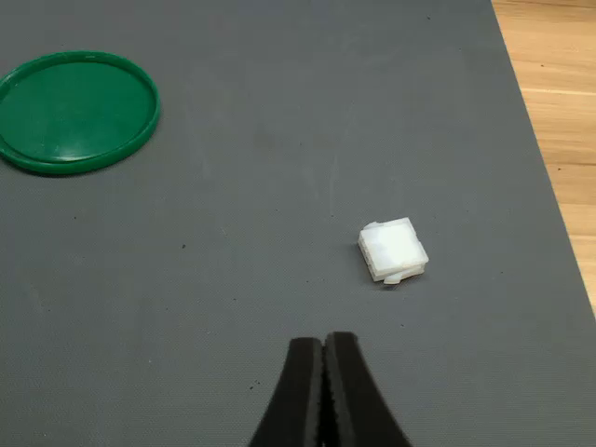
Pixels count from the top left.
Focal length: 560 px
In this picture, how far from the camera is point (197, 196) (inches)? About 10.8 inches.
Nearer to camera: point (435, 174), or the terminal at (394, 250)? That's the terminal at (394, 250).
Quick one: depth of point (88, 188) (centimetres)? About 27.3 centimetres.
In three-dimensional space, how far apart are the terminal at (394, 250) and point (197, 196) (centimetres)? 9.7 centimetres or so.
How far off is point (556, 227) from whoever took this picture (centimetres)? About 27.6 centimetres.
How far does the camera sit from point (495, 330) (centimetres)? 24.2 centimetres or so.
